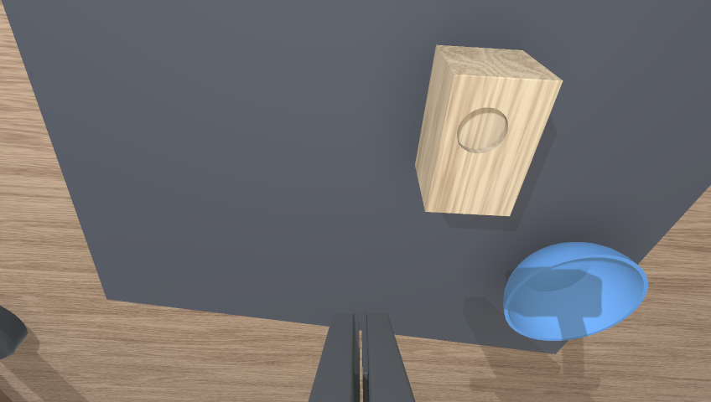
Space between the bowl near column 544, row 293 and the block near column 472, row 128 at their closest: 7 centimetres
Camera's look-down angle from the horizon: 53 deg
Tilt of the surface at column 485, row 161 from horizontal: 0 deg
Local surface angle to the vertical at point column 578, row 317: 24 deg
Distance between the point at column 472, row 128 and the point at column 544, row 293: 22 centimetres
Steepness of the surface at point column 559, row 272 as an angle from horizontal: 0 deg
